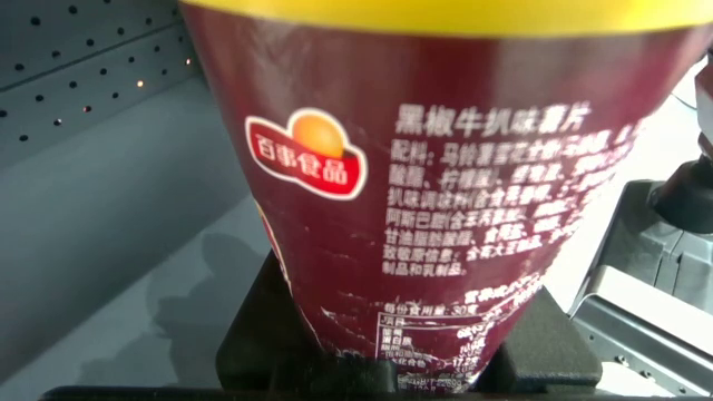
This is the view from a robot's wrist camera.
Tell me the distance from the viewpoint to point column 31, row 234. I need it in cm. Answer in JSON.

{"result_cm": 22.6}

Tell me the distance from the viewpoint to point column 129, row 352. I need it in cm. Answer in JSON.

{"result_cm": 20.1}

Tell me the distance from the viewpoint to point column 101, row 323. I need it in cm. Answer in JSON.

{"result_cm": 20.6}

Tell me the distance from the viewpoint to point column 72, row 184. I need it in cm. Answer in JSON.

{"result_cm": 25.3}

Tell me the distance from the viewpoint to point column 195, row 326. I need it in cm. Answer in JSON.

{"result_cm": 21.6}

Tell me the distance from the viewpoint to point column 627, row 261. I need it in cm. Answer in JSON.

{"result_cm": 43.0}

